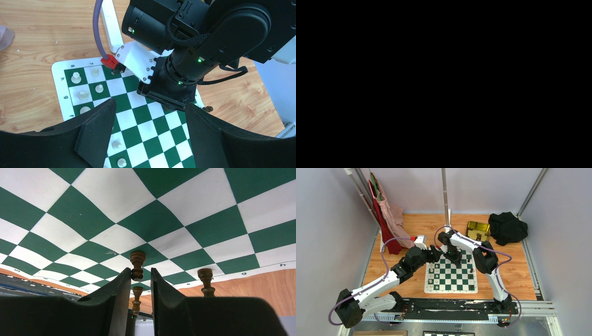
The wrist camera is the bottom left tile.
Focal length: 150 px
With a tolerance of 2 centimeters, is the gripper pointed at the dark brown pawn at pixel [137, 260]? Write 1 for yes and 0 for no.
1

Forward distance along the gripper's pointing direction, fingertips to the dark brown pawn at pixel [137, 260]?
About 0.8 centimeters, forward only.

